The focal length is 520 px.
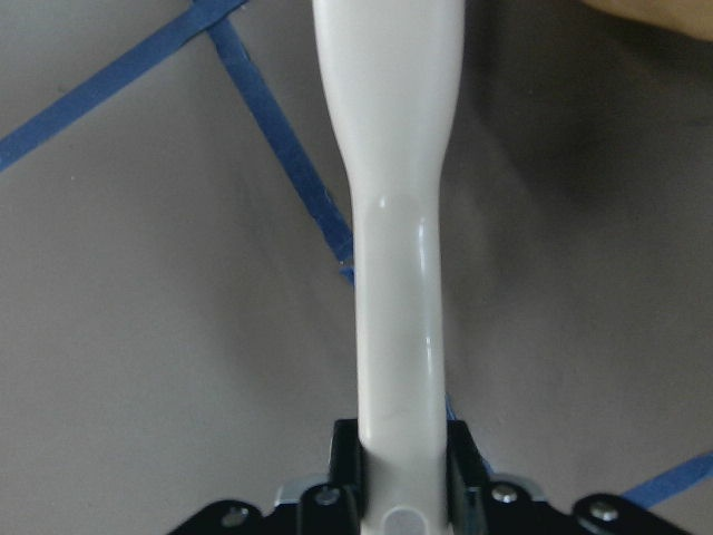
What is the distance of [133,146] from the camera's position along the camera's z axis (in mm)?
195

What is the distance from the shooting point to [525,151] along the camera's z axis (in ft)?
0.618

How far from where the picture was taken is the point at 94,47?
0.190m

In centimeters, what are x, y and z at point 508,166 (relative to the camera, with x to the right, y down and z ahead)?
(5.2, -3.7, 18.9)

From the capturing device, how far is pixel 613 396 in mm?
200

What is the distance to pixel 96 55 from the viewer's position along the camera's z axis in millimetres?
190

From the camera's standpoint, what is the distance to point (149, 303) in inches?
8.11

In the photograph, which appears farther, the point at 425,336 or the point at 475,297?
the point at 475,297

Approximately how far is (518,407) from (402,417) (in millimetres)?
82

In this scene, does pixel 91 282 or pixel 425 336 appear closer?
pixel 425 336

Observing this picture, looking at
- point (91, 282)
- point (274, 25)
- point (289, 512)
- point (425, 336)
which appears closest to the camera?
point (289, 512)

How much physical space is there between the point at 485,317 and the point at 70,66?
0.179m

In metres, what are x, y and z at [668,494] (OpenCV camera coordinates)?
(0.120, 0.089, 0.205)

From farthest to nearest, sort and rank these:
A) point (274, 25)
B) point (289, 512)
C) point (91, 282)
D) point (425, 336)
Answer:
point (91, 282) > point (274, 25) > point (425, 336) > point (289, 512)

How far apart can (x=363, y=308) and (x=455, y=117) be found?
8.7 centimetres

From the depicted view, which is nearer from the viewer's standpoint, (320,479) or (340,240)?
(320,479)

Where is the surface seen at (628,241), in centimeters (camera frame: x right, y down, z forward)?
(9.5, -1.0, 18.8)

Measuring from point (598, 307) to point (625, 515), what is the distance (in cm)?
10.3

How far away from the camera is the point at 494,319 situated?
19.6 centimetres

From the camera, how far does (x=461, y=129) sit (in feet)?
0.619

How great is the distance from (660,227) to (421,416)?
0.379ft

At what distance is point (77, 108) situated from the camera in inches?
7.75

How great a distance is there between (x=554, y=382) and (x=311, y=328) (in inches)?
3.75
